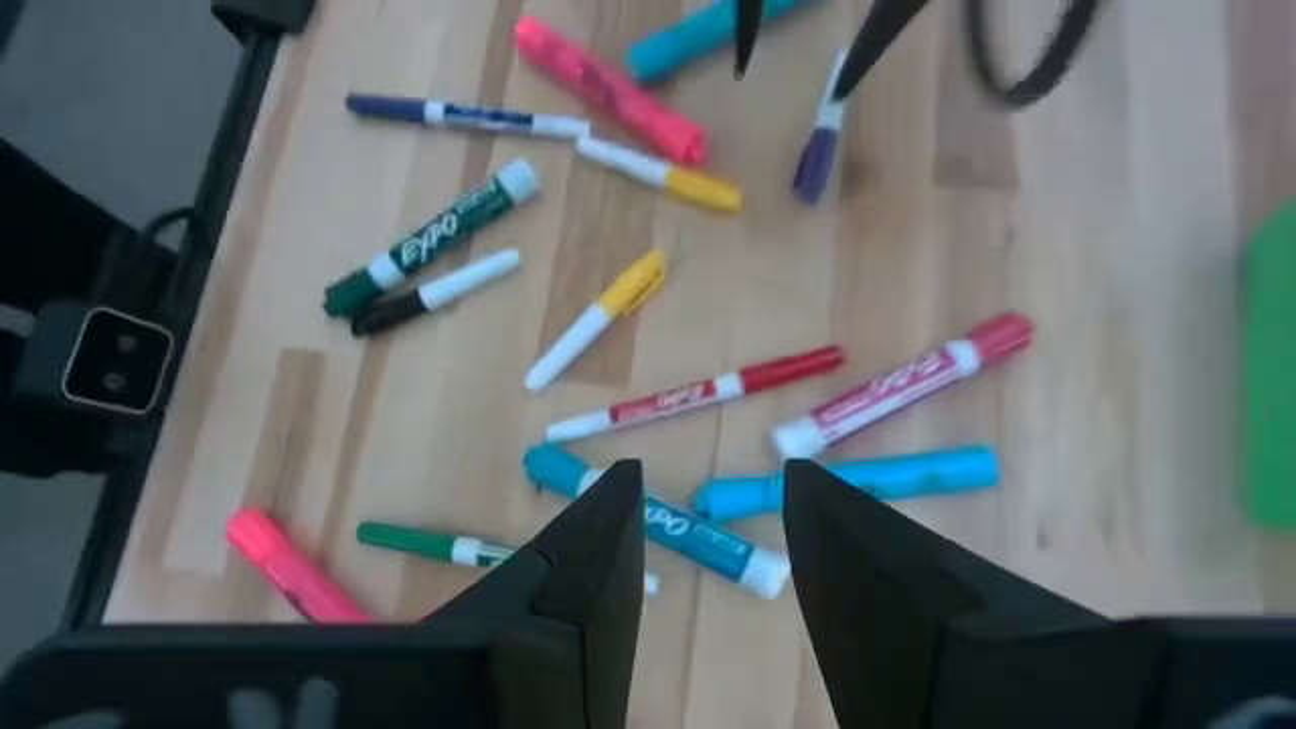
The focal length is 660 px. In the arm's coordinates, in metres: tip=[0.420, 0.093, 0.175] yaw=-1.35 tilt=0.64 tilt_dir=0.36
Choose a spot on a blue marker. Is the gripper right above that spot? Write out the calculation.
Blue marker: pixel (679, 531)
Where the gripper would land: (717, 523)
Error right in the picture ≈ -0.015 m
Error up in the picture ≈ -0.004 m
Picture right, in the arm's axes = (cos(yaw), sin(yaw)) = (cos(-1.35), sin(-1.35)) = (0.219, -0.976)
Picture up, in the arm's axes = (-sin(yaw), cos(yaw)) = (0.976, 0.219)
Move = error right * picture right + error up * picture up = -0.015 * (0.219, -0.976) + (-0.004) * (0.976, 0.219) = (-0.007, 0.014) m
New position = tip + move = (0.420, 0.093) + (-0.007, 0.014) = (0.413, 0.107) m
Length of the move = sqrt((-0.007)^2 + 0.014^2) = 0.016 m
Lined up (within 0.02 m)? 0.016 < 0.02, so yes
